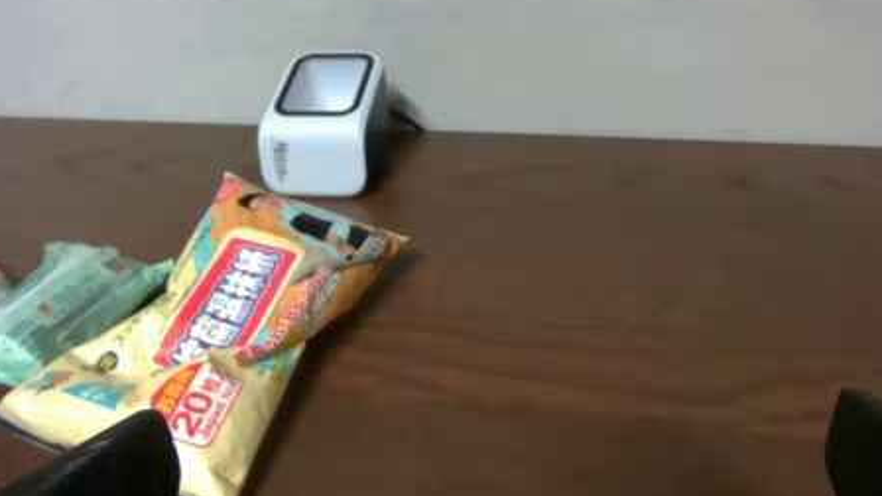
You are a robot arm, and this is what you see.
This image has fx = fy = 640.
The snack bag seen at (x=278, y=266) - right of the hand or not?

No.

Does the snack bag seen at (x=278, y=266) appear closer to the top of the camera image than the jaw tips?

Yes.

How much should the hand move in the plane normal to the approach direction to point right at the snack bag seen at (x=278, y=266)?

Left 4 in, then down 4 in.

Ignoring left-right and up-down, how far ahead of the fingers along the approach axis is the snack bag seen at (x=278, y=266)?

9 in.

